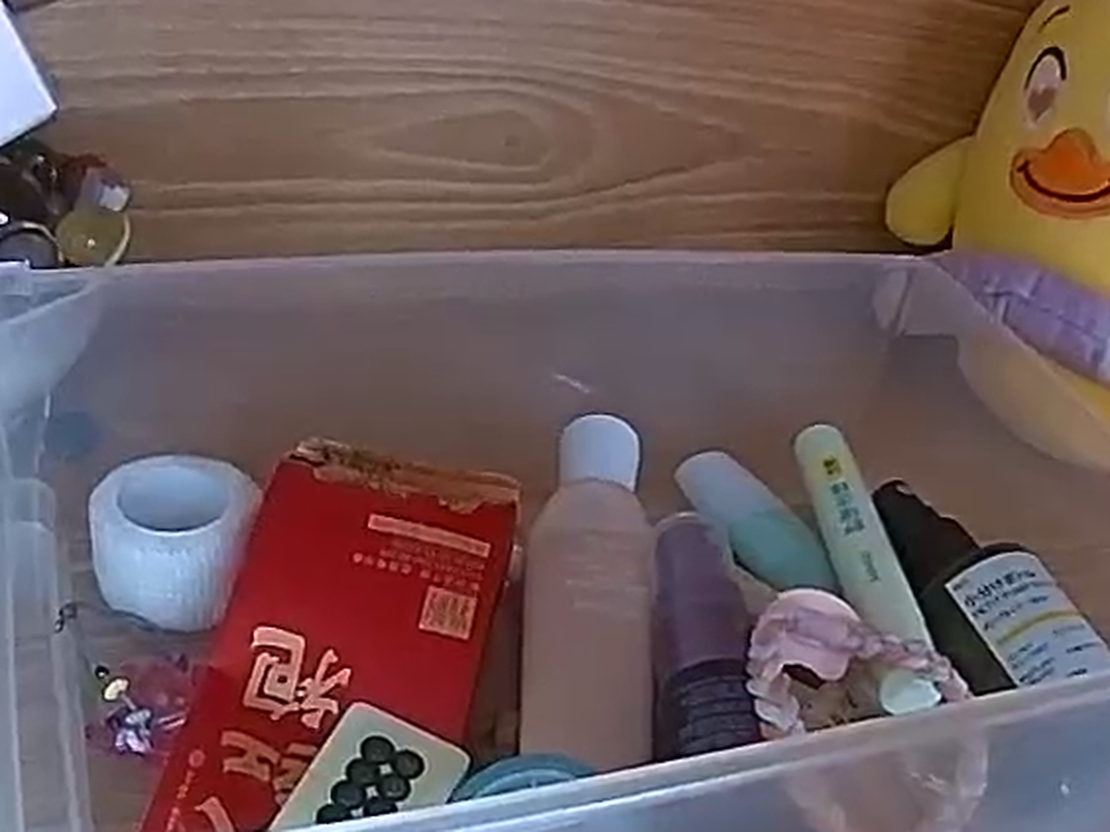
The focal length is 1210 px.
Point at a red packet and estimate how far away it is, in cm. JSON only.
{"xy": [343, 622], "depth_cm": 24.6}
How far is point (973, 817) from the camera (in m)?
0.206
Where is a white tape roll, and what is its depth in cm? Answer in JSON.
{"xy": [170, 534], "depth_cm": 25.7}
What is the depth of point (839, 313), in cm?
32.1
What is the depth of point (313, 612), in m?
0.247
